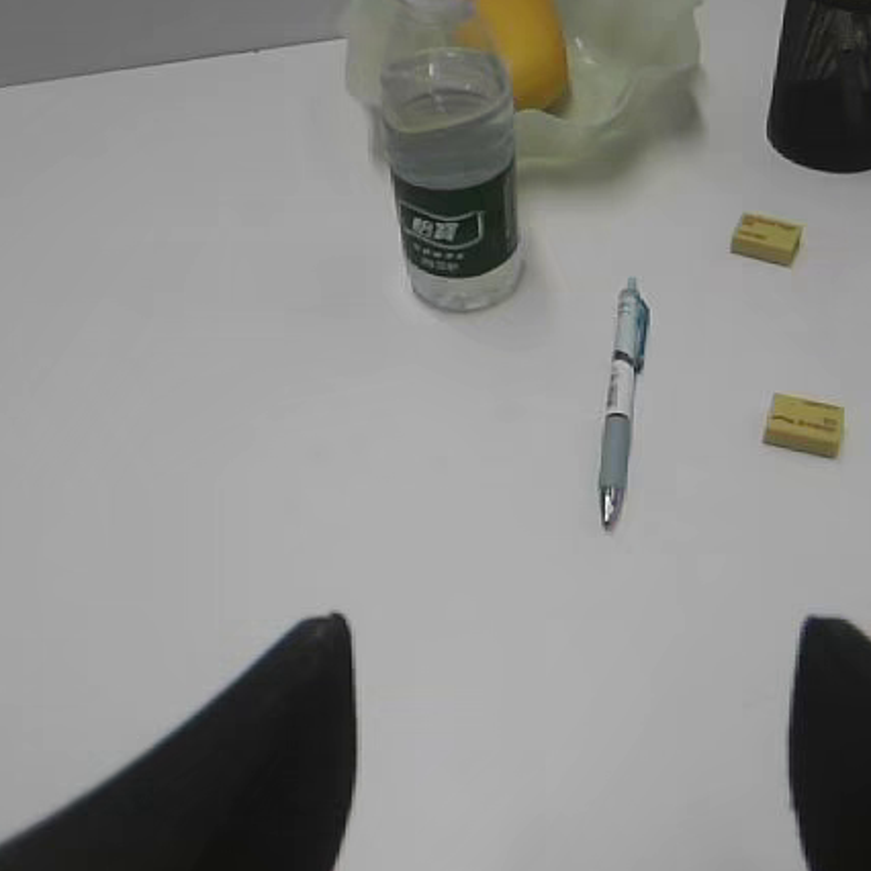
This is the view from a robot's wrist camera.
[request] Which side of the bottle located at (448, 99) is the translucent blue pen located at (634, 313) on, left or right?
[A] right [B] left
[reply] [A]
[request] From the camera's view, does putting your hand on the left side of the translucent blue pen located at (634, 313) and pushing move the translucent blue pen located at (634, 313) toward the bottle located at (448, 99)?
[A] no [B] yes
[reply] [A]
[request] For a loop over y counting up from 0 in top-left-origin pixel coordinates, which is reached first, the bottle located at (448, 99) or the translucent blue pen located at (634, 313)?
[A] the translucent blue pen [B] the bottle
[reply] [B]
